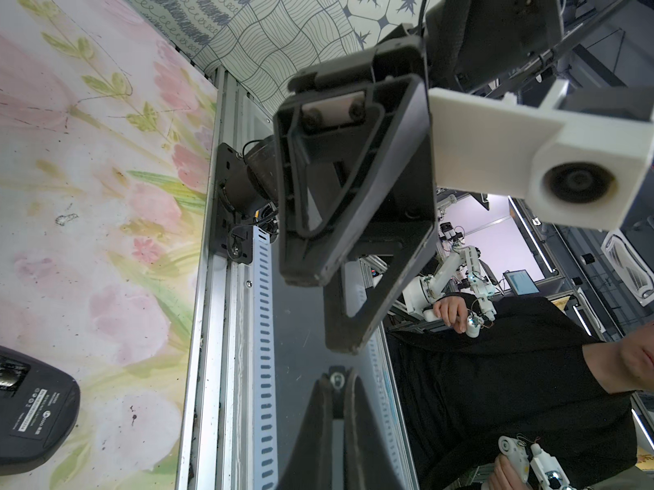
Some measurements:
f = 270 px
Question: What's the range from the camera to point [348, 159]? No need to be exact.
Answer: It's 0.12 m away.

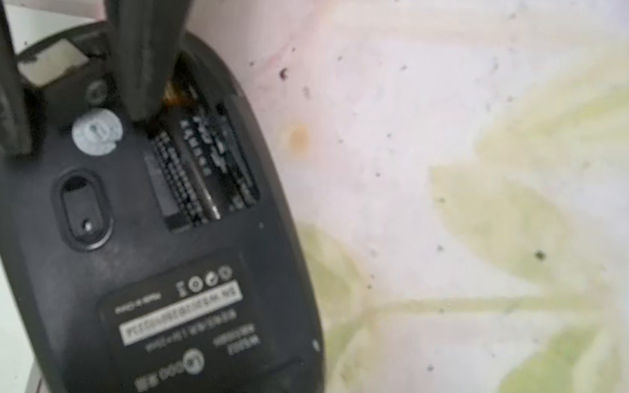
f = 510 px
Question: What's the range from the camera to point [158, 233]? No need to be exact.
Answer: It's 0.09 m away.

